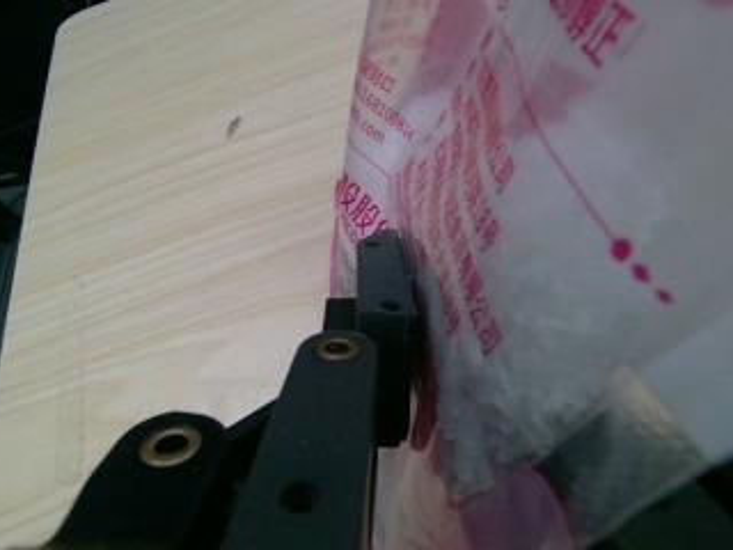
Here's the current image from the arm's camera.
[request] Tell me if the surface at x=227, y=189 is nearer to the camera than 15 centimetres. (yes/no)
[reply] no
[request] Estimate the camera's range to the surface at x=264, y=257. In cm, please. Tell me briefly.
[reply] The range from the camera to the surface at x=264, y=257 is 20.0 centimetres.
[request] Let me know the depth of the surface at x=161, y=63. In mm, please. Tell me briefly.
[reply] The camera is separated from the surface at x=161, y=63 by 308 millimetres.
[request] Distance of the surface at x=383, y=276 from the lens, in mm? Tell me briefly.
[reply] The distance between the lens and the surface at x=383, y=276 is 92 millimetres.
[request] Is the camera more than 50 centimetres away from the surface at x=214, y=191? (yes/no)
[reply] no
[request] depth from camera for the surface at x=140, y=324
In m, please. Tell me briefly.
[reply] In camera coordinates, the surface at x=140, y=324 has a depth of 0.193 metres.
